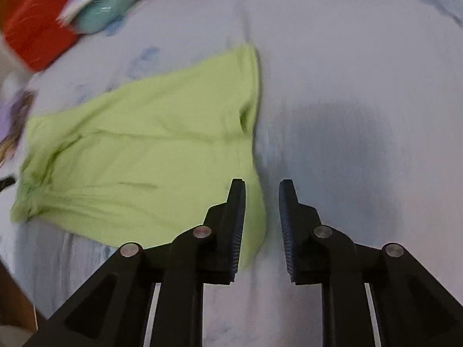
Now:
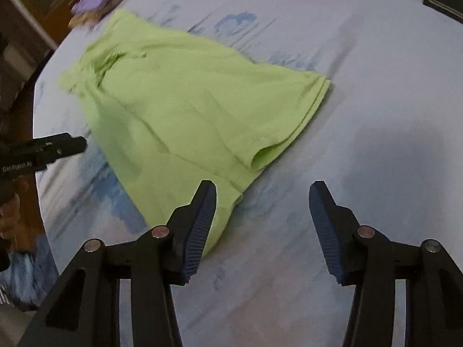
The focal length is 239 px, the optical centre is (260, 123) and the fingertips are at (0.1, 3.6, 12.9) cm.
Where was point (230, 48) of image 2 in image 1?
[156, 75]
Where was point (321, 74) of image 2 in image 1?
[242, 43]
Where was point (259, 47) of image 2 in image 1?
[180, 62]
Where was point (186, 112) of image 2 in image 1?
[151, 146]
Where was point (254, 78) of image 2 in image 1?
[193, 81]
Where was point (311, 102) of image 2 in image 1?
[252, 65]
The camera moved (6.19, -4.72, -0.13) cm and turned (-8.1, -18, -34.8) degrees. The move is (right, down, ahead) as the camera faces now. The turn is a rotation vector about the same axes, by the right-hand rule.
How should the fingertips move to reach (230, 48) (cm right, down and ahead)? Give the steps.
In image 1: (156, 75)
Lens distortion: too large to triangulate
Estimated depth ≈ 30.6 cm
Right of the camera ≈ -3.9 cm
Down from the camera ≈ -10.1 cm
From the fingertips = (right, down, depth) − fingertips = (-3.9, -10.1, 30.6) − (0.1, 3.6, 12.9) = (-4.0, -13.7, 17.7) cm
If I closed now, would that point be between the fingertips? no
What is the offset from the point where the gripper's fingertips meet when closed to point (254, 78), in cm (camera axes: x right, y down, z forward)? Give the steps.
In image 1: (193, 81)
Lens distortion: small
Without the rotation = (193, 81) rotated by (8.1, 18, 34.8) degrees = (311, 38)
Shift in x = 311 − 254 = 57 px
Pixels from centre = 311 − 260 = 51 px
Depth = (focal length × move right − pixels from centre × move ahead) ÷ shift = (239 × 6.19 − 51 × (-0.13)) ÷ 57 = (1479.41 − (-6.63)) ÷ 57 = 1486.04 ÷ 57 = 26.1 cm
Right of the camera ≈ -0.6 cm
Down from the camera ≈ -5.1 cm
From the fingertips = (right, down, depth) − fingertips = (-0.6, -5.1, 26.1) − (0.1, 3.6, 12.9) = (-0.7, -8.7, 13.2) cm
If I closed now, would that point be between the fingertips? no
